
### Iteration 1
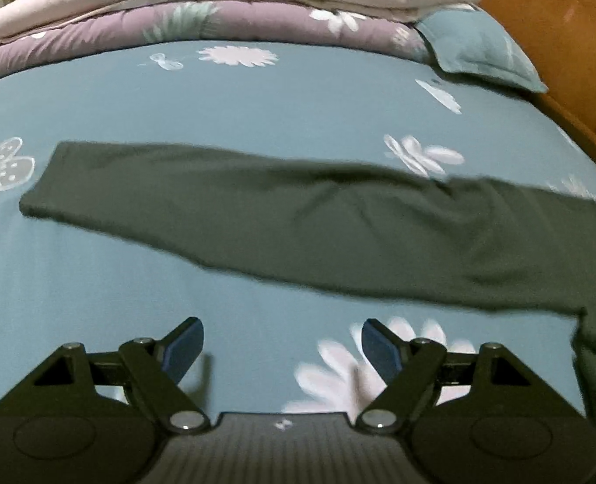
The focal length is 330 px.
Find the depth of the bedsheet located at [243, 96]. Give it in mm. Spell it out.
Four hundred nine millimetres
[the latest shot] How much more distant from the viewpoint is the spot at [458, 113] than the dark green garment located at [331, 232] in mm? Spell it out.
Two hundred fifty-seven millimetres

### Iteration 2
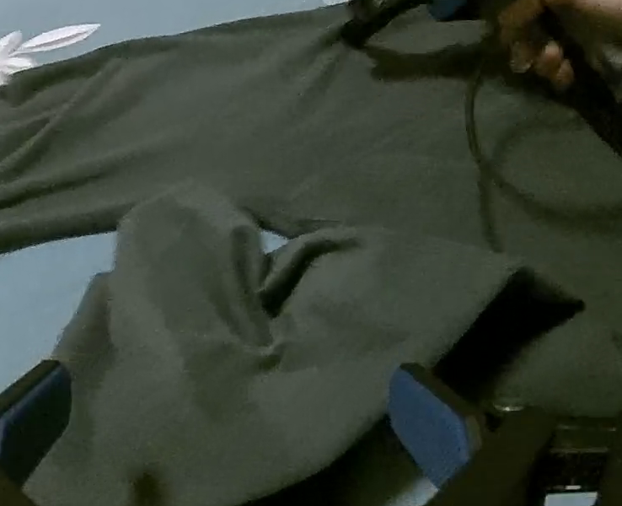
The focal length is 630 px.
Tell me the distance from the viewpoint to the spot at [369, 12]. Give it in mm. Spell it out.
Four hundred seven millimetres
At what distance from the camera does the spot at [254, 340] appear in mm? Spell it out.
Two hundred fifty-seven millimetres

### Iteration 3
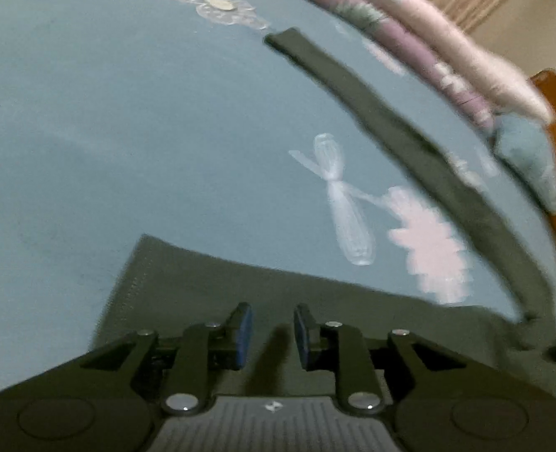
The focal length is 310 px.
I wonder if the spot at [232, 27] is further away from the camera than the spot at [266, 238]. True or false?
True
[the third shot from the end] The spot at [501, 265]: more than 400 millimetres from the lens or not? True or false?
False
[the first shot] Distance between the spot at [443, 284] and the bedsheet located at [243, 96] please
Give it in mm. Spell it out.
Three hundred forty-three millimetres
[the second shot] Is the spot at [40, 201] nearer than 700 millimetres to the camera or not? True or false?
True
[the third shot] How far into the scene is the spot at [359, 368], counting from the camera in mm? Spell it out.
Seventy-three millimetres
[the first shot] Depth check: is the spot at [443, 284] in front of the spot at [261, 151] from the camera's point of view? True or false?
True
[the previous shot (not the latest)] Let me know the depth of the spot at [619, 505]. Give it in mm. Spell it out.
Sixty-eight millimetres
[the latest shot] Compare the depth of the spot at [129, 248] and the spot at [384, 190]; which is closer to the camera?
The spot at [129, 248]
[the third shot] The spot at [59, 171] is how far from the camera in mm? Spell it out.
One hundred sixty millimetres
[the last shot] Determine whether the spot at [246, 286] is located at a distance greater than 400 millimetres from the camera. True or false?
False
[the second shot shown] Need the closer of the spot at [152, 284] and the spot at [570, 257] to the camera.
The spot at [152, 284]
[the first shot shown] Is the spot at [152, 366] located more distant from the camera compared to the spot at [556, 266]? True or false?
False
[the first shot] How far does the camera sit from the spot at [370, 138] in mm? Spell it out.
Three hundred eighty-two millimetres
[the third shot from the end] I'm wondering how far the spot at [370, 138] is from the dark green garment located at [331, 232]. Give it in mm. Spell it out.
One hundred eighty-two millimetres
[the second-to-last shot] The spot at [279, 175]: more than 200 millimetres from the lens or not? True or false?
True
